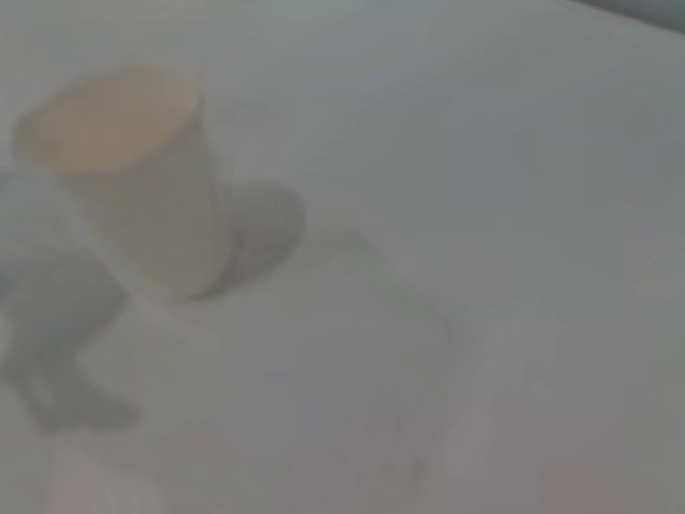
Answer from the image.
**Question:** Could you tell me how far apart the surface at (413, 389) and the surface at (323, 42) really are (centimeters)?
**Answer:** 25.7 cm.

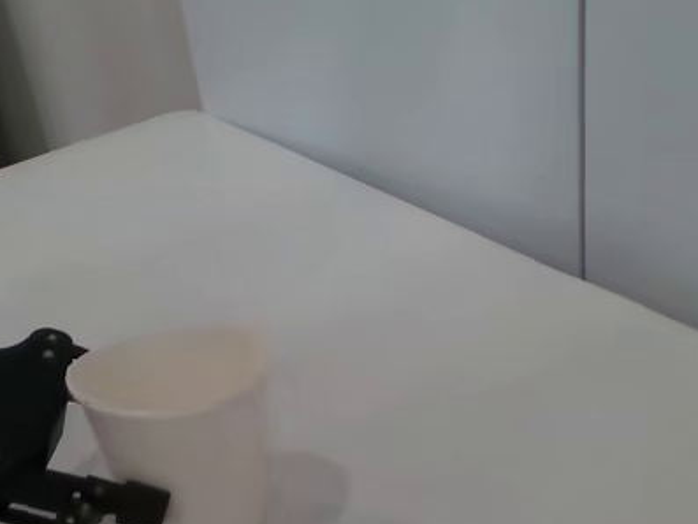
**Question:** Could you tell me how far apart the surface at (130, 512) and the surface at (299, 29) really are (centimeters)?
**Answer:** 43.3 cm.

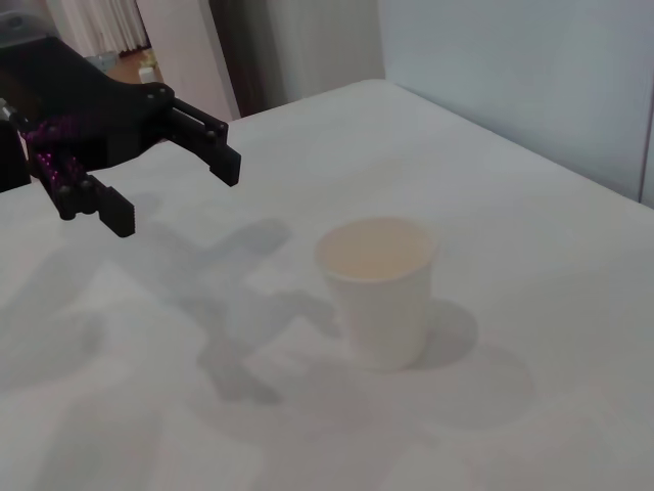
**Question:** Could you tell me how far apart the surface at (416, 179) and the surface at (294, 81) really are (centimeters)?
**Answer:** 105.2 cm.

